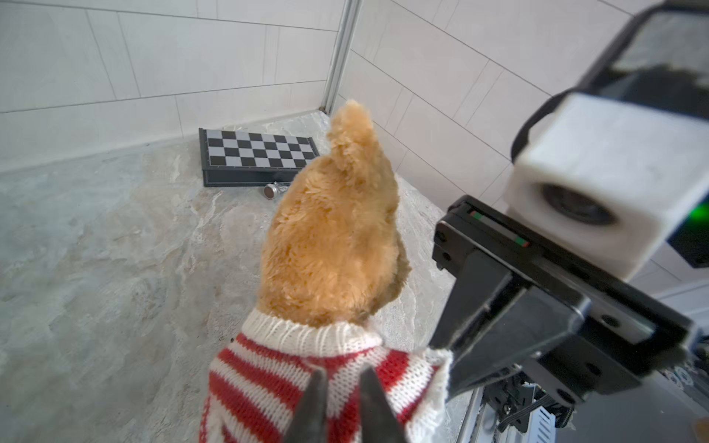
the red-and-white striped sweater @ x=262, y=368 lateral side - Left
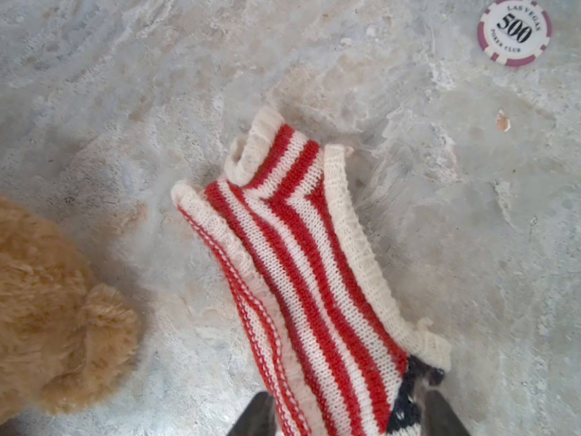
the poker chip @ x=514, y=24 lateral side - Right
